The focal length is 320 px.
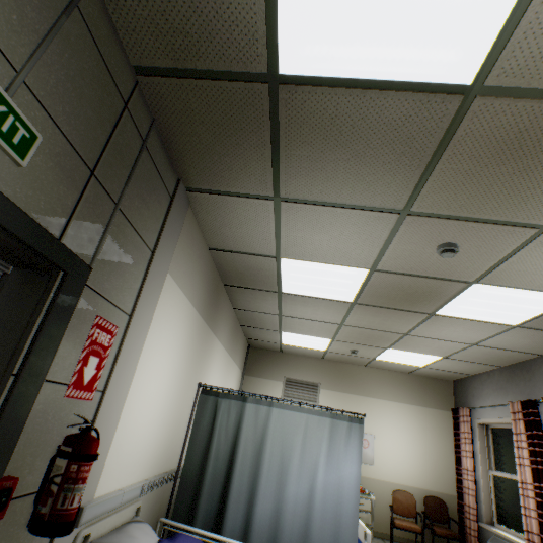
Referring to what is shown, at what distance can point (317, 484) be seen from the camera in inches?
123

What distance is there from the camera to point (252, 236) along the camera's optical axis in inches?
128

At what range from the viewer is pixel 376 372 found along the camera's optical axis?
7.69 metres

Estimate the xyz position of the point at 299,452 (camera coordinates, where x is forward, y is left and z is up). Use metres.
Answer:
(3.28, -0.28, -1.86)

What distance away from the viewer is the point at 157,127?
2184 millimetres

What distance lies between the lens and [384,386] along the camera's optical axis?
24.8ft

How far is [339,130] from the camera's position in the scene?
1.99 metres

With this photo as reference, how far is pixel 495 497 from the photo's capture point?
5681 millimetres

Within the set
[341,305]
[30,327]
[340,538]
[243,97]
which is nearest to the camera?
[30,327]

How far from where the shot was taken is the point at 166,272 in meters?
2.57

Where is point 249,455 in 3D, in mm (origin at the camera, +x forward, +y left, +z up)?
(3299, 232, -1911)

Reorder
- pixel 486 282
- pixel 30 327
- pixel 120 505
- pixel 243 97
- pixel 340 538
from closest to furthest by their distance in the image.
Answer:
1. pixel 30 327
2. pixel 243 97
3. pixel 120 505
4. pixel 340 538
5. pixel 486 282

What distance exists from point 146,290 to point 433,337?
4494mm

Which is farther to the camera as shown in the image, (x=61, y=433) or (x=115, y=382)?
(x=115, y=382)

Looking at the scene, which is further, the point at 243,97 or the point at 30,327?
the point at 243,97

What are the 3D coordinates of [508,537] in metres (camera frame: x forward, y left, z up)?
(4.94, -3.60, -4.06)

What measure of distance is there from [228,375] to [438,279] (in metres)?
3.91

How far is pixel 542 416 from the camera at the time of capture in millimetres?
4803

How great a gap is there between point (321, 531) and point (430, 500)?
4907 mm

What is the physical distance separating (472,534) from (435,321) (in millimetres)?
4302

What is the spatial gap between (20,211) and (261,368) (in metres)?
7.12

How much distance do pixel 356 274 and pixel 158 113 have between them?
2.47 meters

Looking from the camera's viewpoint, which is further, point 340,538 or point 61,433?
point 340,538
